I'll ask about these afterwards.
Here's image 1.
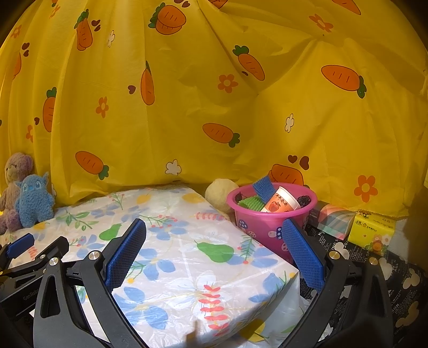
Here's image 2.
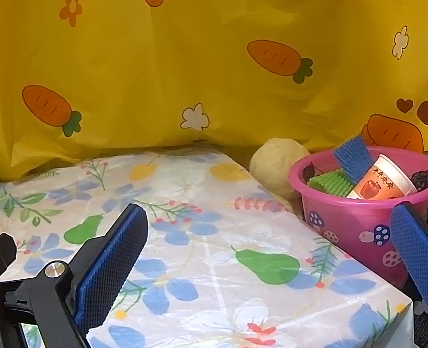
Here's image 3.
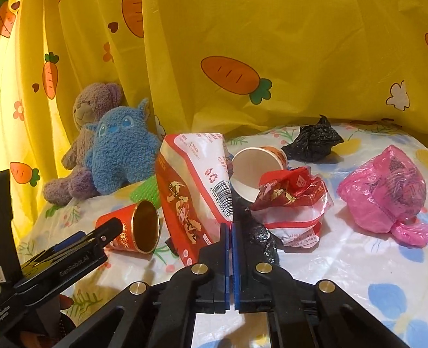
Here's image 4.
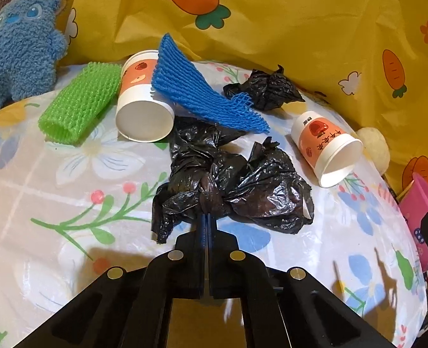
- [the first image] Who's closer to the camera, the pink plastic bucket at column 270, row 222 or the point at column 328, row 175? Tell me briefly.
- The pink plastic bucket at column 270, row 222, by the look of it.
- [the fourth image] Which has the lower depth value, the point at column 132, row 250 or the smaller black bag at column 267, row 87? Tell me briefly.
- The point at column 132, row 250 is the nearer one.
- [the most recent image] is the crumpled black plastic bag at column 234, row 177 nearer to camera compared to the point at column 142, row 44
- Yes
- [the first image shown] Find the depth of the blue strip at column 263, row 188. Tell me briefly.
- Its depth is about 405 mm.
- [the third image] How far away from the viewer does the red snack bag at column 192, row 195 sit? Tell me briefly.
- 155 mm.
